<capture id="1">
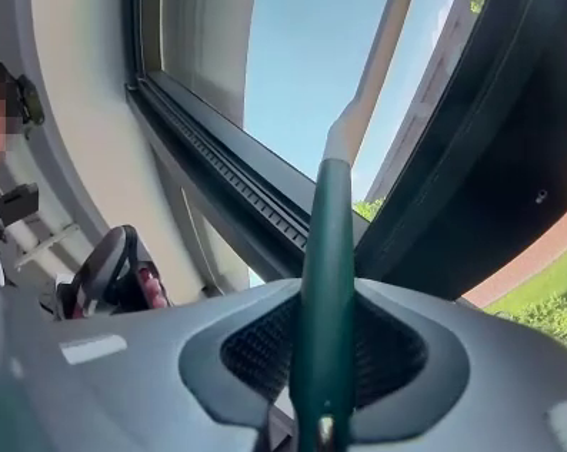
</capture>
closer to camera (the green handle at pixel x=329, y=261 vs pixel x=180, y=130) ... the green handle at pixel x=329, y=261
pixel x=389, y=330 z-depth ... 76 mm
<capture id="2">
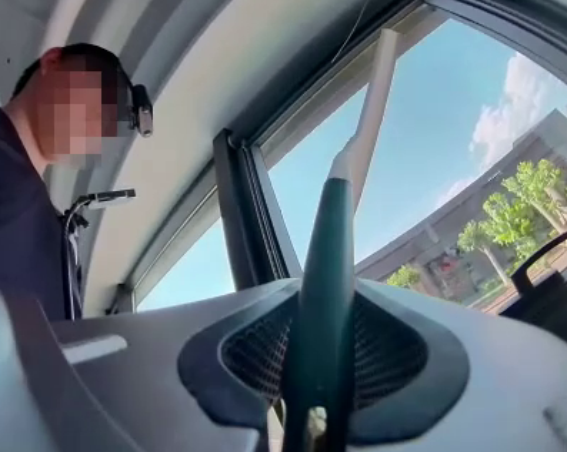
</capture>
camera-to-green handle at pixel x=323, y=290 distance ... 103 mm
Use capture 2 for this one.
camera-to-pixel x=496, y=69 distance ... 290 mm
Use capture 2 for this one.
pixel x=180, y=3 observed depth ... 447 mm
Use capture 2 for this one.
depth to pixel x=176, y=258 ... 1193 mm
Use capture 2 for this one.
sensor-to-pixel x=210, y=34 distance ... 453 mm
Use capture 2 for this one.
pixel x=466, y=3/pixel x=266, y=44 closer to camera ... pixel x=466, y=3
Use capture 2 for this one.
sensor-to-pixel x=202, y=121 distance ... 693 mm
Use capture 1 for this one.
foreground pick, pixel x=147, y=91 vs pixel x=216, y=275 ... pixel x=147, y=91
